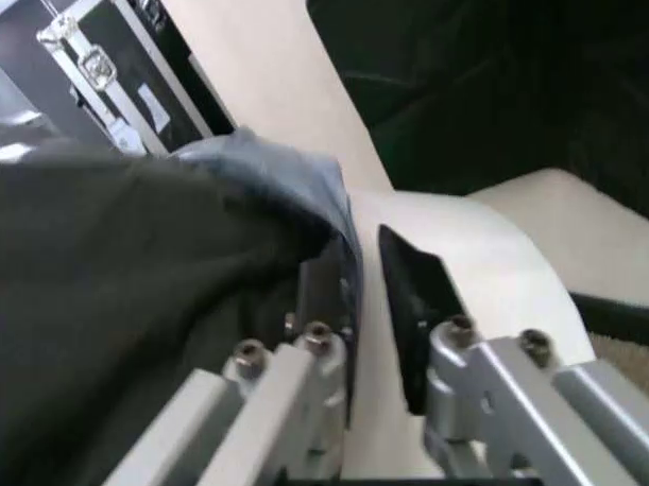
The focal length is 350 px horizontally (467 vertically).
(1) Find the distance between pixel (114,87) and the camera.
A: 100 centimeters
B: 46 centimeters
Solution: A
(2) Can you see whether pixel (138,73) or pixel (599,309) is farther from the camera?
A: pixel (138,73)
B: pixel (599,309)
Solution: A
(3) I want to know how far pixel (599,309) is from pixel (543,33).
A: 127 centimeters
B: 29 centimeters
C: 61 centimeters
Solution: B
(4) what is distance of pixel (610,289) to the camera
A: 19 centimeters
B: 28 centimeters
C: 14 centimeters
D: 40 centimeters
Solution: D
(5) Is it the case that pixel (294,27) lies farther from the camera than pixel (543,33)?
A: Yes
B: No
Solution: A
